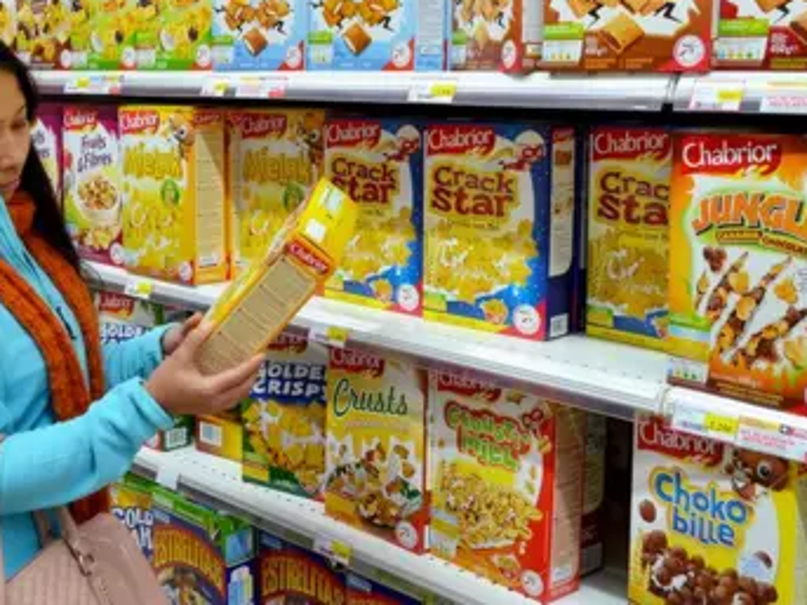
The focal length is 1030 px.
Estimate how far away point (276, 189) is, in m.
2.369
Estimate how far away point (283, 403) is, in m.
2.297
